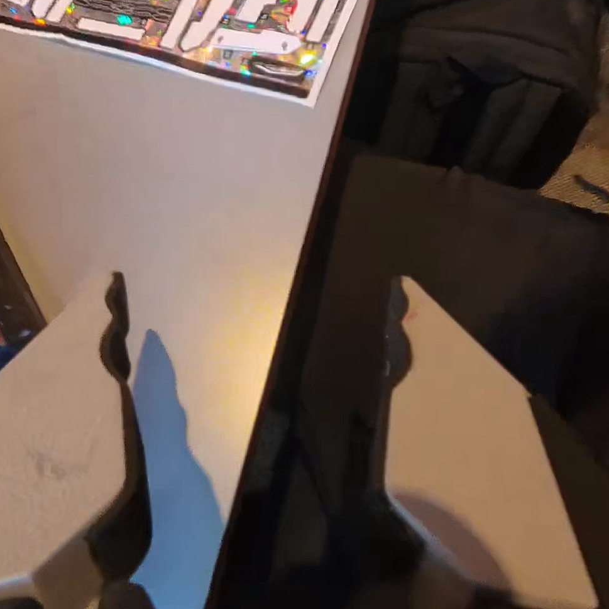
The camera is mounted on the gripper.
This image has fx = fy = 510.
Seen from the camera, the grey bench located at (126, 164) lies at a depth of 20.4 centimetres.
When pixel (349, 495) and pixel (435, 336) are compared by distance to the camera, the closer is pixel (435, 336).
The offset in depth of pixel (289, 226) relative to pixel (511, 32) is -33.5 centimetres.
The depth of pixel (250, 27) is 22.7 centimetres.
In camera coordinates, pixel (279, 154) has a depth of 20.7 centimetres.
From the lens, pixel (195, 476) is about 16.7 centimetres away.
